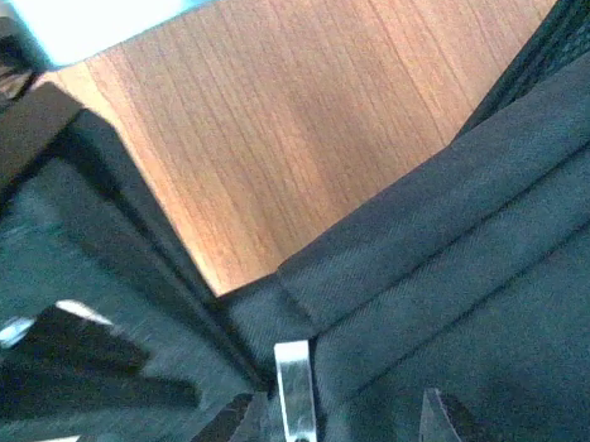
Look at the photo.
- real distance the surface at <51, 214> to the surface at <276, 275> (inches): 2.3
- the surface at <505, 86> or the surface at <111, 231> farther away: surface at <505, 86>
- the surface at <97, 188> observed depth (inches): 4.4
- the surface at <276, 275> vs the surface at <51, 214> nearer: surface at <51, 214>
- the surface at <399, 28> to the surface at <6, 384> depth separation (inches): 4.6
